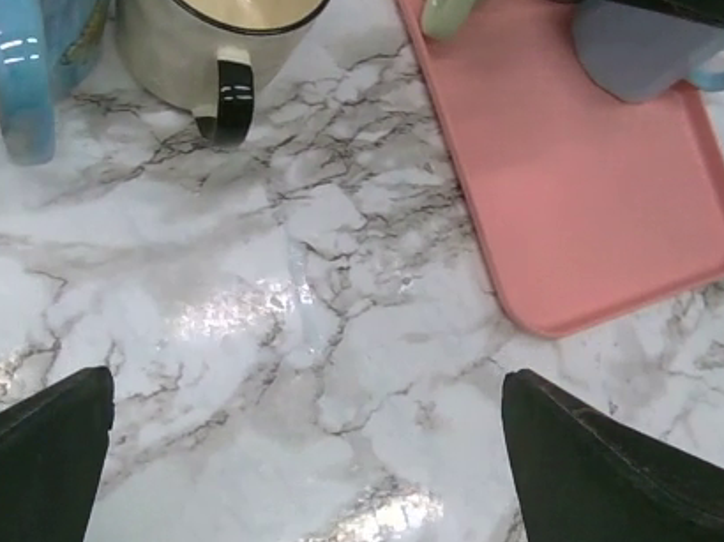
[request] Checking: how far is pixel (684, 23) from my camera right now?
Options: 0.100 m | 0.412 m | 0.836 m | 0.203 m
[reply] 0.412 m
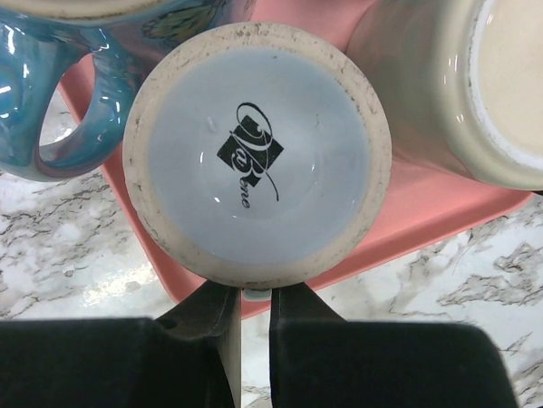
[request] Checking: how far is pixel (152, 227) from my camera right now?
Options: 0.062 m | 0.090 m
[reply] 0.090 m
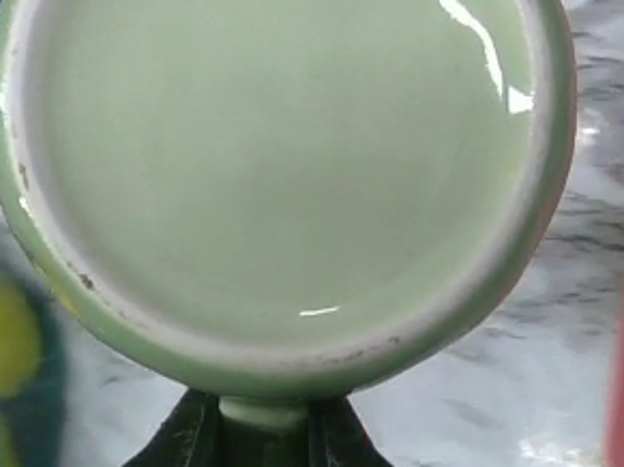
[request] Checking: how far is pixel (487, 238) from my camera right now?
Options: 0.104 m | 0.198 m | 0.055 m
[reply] 0.104 m
